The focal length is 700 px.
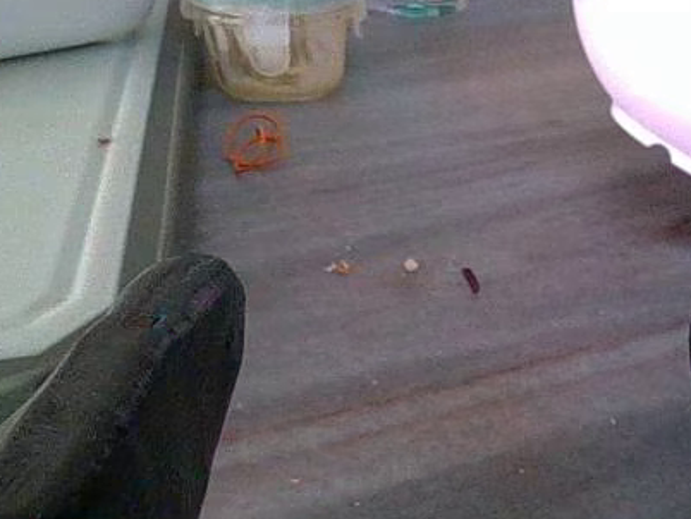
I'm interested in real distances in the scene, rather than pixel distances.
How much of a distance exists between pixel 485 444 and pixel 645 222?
0.330 ft

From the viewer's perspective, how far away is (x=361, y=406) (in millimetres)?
147

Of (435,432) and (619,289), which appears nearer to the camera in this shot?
(435,432)

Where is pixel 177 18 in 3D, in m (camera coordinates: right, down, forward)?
(-0.066, -0.097, 0.285)

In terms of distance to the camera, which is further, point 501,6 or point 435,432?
point 501,6

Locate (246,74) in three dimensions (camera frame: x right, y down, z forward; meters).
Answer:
(-0.036, -0.069, 0.263)

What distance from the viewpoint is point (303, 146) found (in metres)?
0.243

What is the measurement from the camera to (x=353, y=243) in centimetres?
19.5

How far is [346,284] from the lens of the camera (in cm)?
18.0

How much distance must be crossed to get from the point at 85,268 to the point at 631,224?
148 mm

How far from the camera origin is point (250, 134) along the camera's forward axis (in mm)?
250

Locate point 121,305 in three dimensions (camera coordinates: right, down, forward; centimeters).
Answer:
(-2.6, 0.5, 8.4)

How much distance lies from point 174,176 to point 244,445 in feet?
0.258

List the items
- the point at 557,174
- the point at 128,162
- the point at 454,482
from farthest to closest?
the point at 557,174 → the point at 128,162 → the point at 454,482

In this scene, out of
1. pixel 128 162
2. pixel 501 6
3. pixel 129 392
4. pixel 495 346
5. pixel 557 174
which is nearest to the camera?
pixel 129 392

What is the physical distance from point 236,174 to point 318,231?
1.70 inches

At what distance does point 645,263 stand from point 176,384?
148 mm

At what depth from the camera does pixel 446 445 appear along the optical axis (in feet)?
0.453

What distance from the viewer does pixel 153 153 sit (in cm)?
19.5

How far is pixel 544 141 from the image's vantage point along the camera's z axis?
0.801 ft

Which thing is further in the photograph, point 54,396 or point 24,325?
point 24,325

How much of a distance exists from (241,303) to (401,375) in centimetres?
6.3

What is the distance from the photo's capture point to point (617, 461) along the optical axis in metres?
0.133
